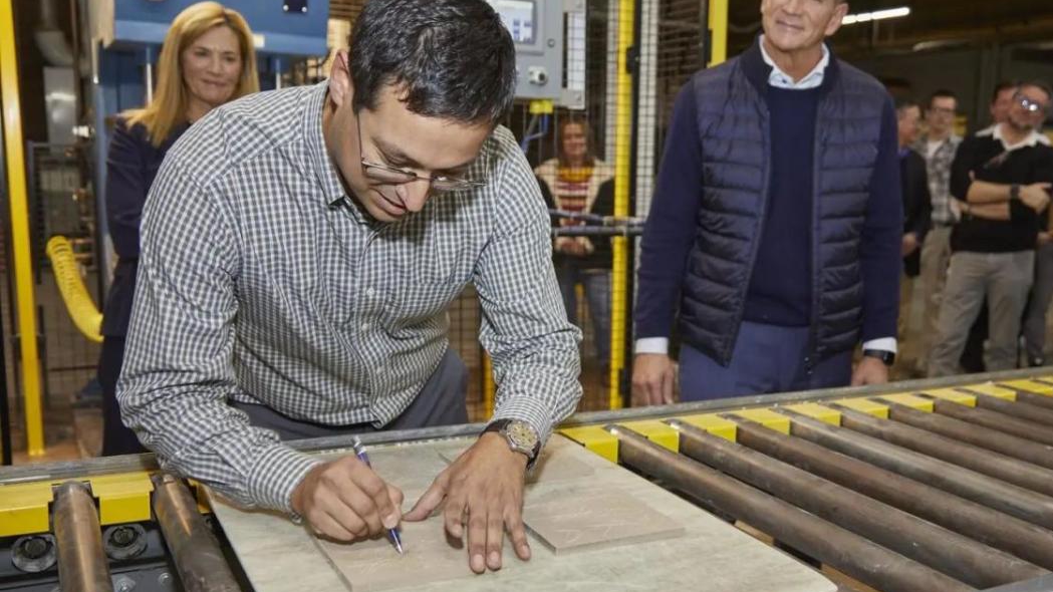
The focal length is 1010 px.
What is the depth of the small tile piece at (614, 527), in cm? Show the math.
Edge pixels: (527, 531), (668, 516)
Real size ≈ 20.7 cm
Size in pixels = √((668 - 527)² + (531 - 516)²) = 142 px
Depth = focal length · real size / size in pixels = 1010 · 20.7 / 142 = 147.2 cm
